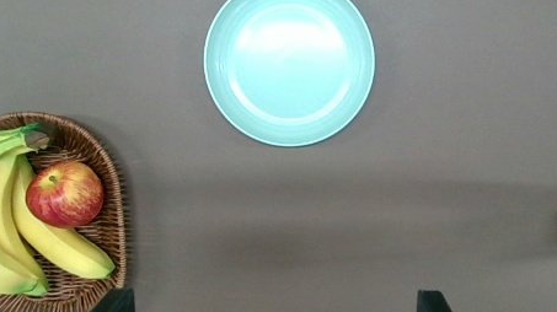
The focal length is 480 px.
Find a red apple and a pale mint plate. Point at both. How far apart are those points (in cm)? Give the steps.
Red apple: pixel (64, 195), depth ≈ 51.5 cm
Pale mint plate: pixel (288, 42), depth ≈ 57.0 cm
Offset in the image plane ≈ 29.8 cm
Depth offset = 57.0 - 51.5 = 5.5 cm
Straight-line distance = sqrt(offset in the image plane^2 + depth offset^2) = sqrt(29.8^2 + 5.5^2) = 30.3 cm
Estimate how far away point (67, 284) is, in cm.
58.8
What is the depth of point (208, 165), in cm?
58.7
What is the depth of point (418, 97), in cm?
58.3
